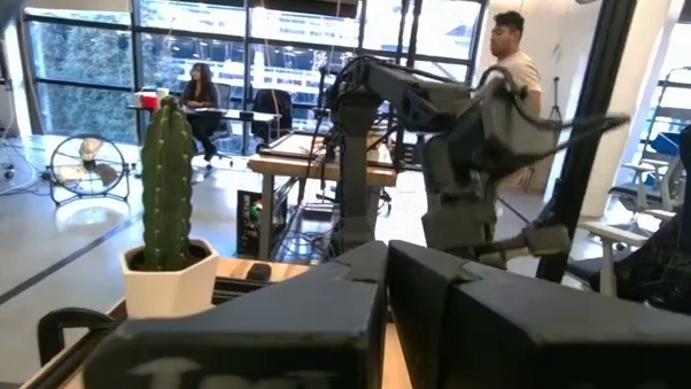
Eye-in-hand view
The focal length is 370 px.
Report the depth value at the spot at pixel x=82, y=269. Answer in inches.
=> About 92.6 in.
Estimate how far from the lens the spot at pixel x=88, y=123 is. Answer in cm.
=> About 454.0 cm.
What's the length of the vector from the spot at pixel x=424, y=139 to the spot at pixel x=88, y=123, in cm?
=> About 529.2 cm.
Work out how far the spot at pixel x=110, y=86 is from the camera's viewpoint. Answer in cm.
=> About 447.2 cm.
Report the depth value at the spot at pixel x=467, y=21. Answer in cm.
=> About 436.0 cm.
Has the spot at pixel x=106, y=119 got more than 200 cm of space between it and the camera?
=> Yes.
